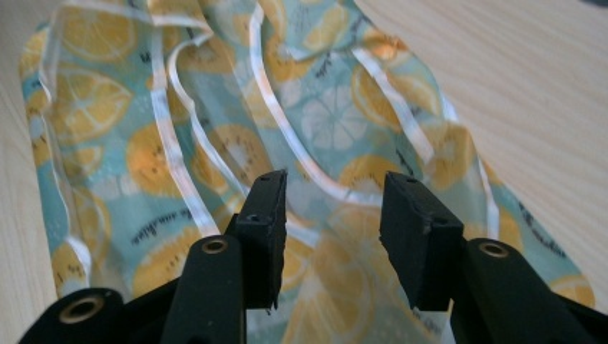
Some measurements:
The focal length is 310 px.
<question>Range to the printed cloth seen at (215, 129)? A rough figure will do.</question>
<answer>around 19 cm</answer>
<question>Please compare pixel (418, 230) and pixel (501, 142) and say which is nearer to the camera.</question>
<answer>pixel (418, 230)</answer>
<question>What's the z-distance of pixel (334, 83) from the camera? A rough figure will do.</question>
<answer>around 20 cm</answer>
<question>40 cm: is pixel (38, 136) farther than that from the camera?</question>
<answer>no</answer>
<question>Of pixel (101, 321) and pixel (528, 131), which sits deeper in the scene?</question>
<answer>pixel (528, 131)</answer>
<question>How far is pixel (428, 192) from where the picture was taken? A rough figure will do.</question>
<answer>around 9 cm</answer>
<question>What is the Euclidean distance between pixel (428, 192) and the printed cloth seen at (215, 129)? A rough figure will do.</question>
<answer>around 14 cm</answer>
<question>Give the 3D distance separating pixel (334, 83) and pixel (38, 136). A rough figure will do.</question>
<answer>around 17 cm</answer>
